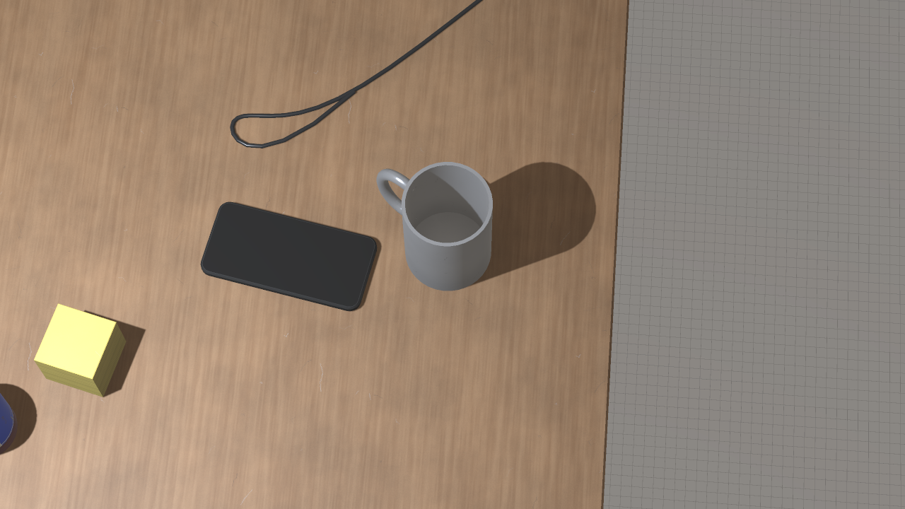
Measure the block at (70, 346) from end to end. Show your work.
Real span ≈ 6.6 cm
Edges: (44, 338), (117, 362)
Span in the image = √((117 - 44)² + (362 - 338)²) = 77 px
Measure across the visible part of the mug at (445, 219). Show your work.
Real span ≈ 8.1 cm
Edges: (403, 236), (492, 202)
Span in the image = √((492 - 403)² + (236 - 202)²) = 95 px
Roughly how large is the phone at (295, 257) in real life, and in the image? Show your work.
Real span ≈ 14.4 cm
Edges: (209, 235), (368, 276)
Span in the image = √((368 - 209)² + (276 - 235)²) = 164 px
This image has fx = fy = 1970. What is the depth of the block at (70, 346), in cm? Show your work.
Depth = focal length × real span / span in the image = 1970 × 6.6 / 77 = 168.9 cm
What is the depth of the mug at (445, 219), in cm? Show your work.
Depth = focal length × real span / span in the image = 1970 × 8.1 / 95 = 168.0 cm
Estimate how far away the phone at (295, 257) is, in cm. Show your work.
Depth = focal length × real span / span in the image = 1970 × 14.4 / 164 = 173.0 cm
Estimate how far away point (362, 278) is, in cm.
170.0
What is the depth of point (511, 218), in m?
1.728
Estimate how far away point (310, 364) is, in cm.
168.1
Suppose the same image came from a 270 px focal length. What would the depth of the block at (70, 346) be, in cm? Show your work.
Depth = focal length × real span / span in the image = 270 × 6.6 / 77 = 23.1 cm
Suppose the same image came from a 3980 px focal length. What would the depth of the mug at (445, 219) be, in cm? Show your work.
Depth = focal length × real span / span in the image = 3980 × 8.1 / 95 = 339.3 cm
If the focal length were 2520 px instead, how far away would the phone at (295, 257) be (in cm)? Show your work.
Depth = focal length × real span / span in the image = 2520 × 14.4 / 164 = 221.3 cm
